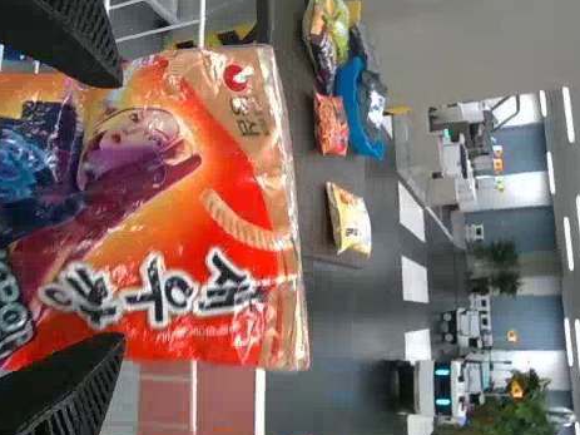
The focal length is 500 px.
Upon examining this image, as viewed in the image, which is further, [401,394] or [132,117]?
[401,394]

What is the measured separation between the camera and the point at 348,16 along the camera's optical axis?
1461 mm

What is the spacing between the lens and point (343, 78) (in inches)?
54.45

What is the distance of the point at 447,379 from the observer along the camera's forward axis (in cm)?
444.1

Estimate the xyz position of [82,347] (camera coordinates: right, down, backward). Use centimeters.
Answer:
(-6.1, 3.9, -15.0)

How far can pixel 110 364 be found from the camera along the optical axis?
0.490 feet

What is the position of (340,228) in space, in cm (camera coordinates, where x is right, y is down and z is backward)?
(13.2, 2.9, -129.4)

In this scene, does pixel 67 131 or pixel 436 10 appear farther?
pixel 436 10

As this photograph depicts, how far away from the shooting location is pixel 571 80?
71.82 inches

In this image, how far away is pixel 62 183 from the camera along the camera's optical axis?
20.7 centimetres

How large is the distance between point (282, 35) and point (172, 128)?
1.020 metres

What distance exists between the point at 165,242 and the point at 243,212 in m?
0.033

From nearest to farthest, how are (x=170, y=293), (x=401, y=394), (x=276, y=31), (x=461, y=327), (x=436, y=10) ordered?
1. (x=170, y=293)
2. (x=276, y=31)
3. (x=436, y=10)
4. (x=401, y=394)
5. (x=461, y=327)

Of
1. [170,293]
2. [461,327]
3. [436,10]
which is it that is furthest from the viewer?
[461,327]

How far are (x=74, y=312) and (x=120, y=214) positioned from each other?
1.63 inches

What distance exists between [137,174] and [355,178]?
135.7 cm

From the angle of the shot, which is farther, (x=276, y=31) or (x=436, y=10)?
(x=436, y=10)

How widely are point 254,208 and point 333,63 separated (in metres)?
1.198

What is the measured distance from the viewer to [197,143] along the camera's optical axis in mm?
213

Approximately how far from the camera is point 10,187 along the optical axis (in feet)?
0.666

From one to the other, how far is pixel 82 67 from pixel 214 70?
7.7 cm

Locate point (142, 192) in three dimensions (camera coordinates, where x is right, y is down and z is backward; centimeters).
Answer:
(-6.0, -1.0, -20.6)

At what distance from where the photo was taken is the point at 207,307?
0.648 ft
